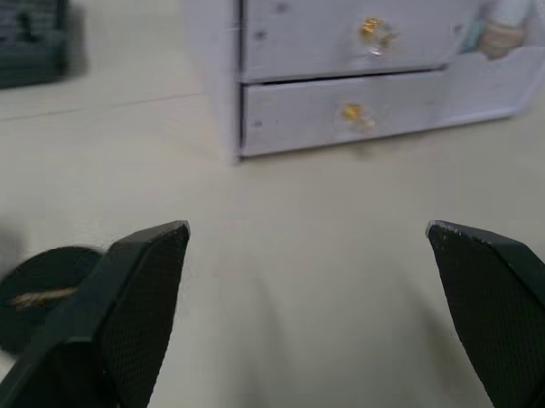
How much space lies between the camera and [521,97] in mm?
314

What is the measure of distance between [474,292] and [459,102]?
258 mm

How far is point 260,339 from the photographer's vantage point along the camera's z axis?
0.528 ft

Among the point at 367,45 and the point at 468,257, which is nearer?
the point at 468,257

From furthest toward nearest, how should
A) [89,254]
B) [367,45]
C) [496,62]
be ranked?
[496,62]
[367,45]
[89,254]

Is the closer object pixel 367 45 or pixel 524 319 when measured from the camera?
pixel 524 319

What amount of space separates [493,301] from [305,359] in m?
0.104

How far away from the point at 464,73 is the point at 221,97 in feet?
0.607

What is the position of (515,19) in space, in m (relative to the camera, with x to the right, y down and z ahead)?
(0.194, -0.148, 0.280)

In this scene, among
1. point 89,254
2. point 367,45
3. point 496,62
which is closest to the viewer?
point 89,254

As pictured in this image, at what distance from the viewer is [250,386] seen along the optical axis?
5.72 inches

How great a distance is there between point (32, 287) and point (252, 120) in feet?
0.479

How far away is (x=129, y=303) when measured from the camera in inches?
2.46

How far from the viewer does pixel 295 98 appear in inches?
8.72

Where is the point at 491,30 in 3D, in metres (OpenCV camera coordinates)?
(0.176, -0.140, 0.281)

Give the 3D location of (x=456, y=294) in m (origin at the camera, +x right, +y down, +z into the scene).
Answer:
(0.044, 0.022, 0.085)

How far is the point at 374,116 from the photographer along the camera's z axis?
0.830 ft

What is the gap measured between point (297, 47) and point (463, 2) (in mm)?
111

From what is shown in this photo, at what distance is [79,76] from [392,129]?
285 mm

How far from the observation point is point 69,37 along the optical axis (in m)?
0.379

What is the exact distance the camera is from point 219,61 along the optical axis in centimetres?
21.9

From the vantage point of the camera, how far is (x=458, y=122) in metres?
0.300

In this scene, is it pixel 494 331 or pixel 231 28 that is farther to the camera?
pixel 231 28
